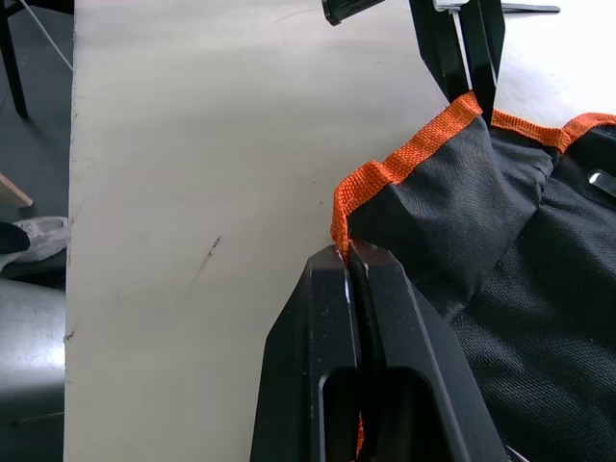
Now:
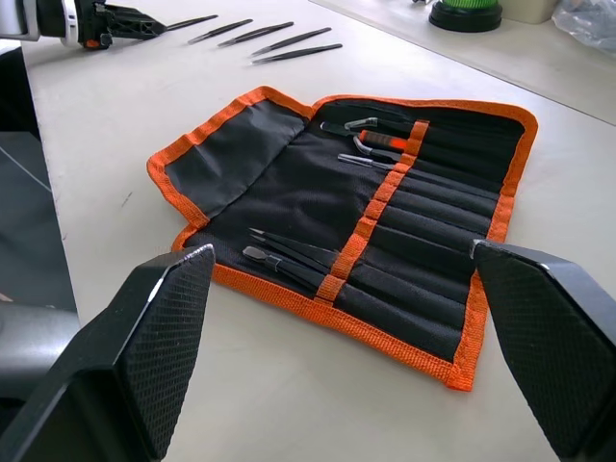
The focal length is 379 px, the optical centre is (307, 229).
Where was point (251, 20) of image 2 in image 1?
out of view
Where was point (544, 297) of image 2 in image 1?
on the gripper
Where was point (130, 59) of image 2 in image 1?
out of view
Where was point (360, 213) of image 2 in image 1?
out of view
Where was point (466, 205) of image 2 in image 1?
out of view
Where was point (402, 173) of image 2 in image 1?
out of view
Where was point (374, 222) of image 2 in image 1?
out of view
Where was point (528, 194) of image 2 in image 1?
out of view
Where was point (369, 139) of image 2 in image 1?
out of view
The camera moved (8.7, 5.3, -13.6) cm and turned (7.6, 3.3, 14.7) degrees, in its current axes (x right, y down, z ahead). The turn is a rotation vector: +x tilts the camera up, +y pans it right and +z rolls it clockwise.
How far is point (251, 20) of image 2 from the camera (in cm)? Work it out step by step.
Same point in image 1: out of view, so can't triangulate
Depth ≈ 48.8 cm
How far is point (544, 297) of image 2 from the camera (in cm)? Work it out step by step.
Same point in image 1: it moves with the camera, so can't triangulate
Depth ≈ 7.1 cm
